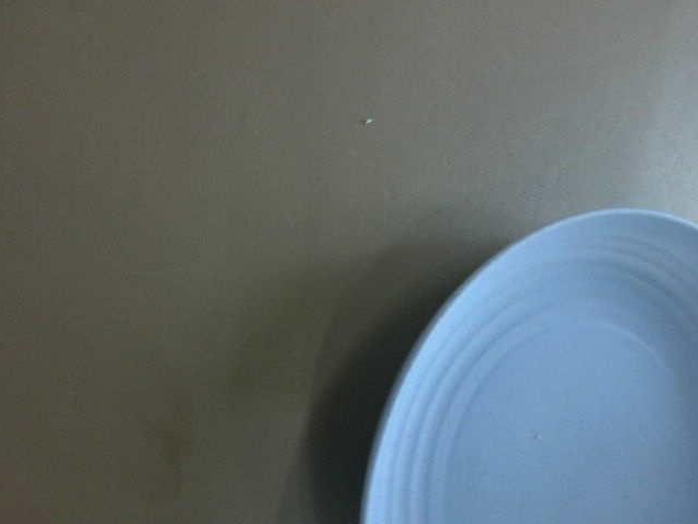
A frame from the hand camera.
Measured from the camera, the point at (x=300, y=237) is 184 mm away.
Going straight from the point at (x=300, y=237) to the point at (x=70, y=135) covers 80 mm.
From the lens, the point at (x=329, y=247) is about 187 mm away.
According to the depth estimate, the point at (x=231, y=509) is 172 mm from the camera.
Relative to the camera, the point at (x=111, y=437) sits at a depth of 161 mm.
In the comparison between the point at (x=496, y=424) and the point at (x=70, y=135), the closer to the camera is the point at (x=70, y=135).
